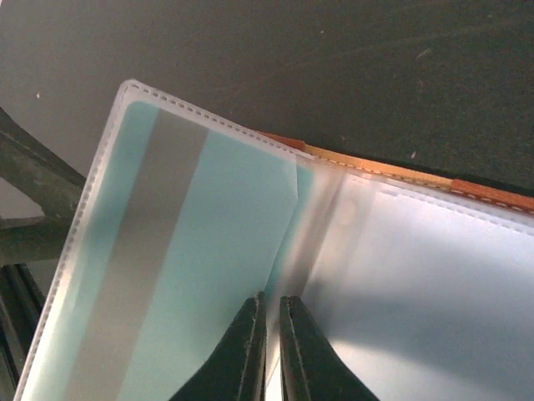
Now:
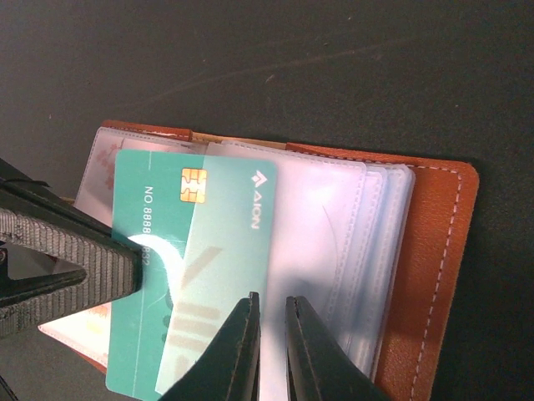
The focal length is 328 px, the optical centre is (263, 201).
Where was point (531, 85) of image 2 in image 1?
out of view
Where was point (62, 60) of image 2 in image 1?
[148, 38]
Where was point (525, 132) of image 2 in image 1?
out of view
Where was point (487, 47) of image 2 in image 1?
out of view
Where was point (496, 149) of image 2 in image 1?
out of view
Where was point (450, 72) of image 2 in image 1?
out of view
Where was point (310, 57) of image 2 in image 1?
[496, 20]
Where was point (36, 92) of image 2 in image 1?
[120, 74]
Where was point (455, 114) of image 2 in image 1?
out of view
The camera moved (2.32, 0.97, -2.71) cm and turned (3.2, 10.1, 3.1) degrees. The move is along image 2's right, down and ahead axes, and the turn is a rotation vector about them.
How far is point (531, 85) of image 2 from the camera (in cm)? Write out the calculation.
Match in image 1: out of view, so can't triangulate
Depth by eye ≈ 8.6 cm
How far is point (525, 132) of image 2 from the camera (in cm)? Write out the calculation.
Match in image 1: out of view, so can't triangulate
Depth by eye ≈ 8.5 cm
